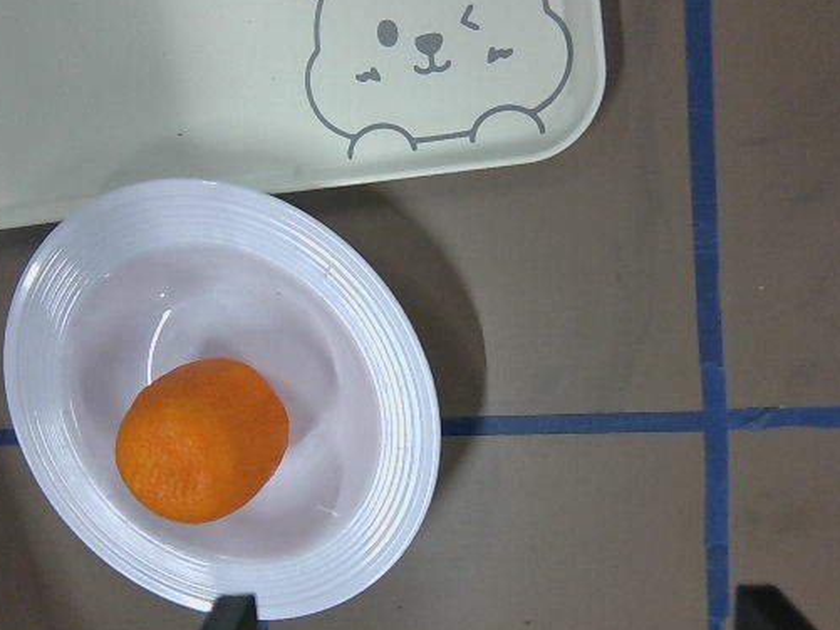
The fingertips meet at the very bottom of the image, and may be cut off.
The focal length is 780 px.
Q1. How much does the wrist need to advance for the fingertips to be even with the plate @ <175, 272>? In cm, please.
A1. Roughly 21.3 cm ahead of the tips.

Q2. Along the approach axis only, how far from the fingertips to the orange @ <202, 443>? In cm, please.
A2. 17.1 cm along the approach axis.

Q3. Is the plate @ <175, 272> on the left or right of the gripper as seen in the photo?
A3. I'd say left.

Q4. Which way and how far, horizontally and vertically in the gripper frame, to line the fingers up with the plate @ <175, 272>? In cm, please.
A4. Move 13.4 cm left and 6.0 cm up.

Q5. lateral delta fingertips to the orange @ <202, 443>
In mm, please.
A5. 111 mm left, more or less.

